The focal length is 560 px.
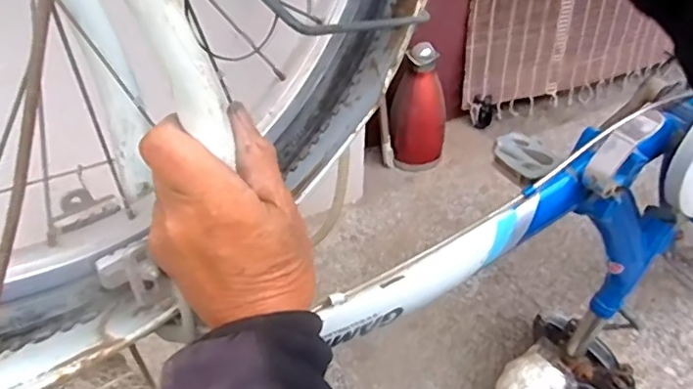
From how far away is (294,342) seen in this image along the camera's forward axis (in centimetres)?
26.0

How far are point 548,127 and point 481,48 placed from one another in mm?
339

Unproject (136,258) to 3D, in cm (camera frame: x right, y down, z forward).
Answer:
(-11.1, 3.4, 29.5)

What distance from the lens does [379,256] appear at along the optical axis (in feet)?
3.71

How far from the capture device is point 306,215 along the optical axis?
48.53 inches

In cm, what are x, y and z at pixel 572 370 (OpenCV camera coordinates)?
(33.1, 25.9, 81.9)

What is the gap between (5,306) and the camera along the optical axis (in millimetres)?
273

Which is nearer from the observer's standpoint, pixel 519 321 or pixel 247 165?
pixel 247 165

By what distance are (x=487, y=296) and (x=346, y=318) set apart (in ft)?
2.13

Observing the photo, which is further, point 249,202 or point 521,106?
point 521,106

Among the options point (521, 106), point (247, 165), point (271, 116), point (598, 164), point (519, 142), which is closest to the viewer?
point (247, 165)

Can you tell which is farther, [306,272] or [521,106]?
[521,106]

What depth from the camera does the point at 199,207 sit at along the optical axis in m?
0.25

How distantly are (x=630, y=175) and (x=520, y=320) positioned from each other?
566 mm

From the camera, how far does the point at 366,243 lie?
3.806 ft

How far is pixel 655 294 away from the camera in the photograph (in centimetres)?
105.0

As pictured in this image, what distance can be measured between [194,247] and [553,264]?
1.00 m

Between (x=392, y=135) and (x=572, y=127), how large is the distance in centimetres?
53.8

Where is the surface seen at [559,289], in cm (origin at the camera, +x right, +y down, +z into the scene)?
(41.2, 18.5, 108.2)

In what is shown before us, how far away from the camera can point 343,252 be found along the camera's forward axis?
1.14m

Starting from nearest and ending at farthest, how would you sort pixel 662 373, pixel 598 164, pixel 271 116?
pixel 271 116
pixel 598 164
pixel 662 373

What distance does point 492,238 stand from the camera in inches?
20.60

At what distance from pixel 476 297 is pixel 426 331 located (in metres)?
0.13
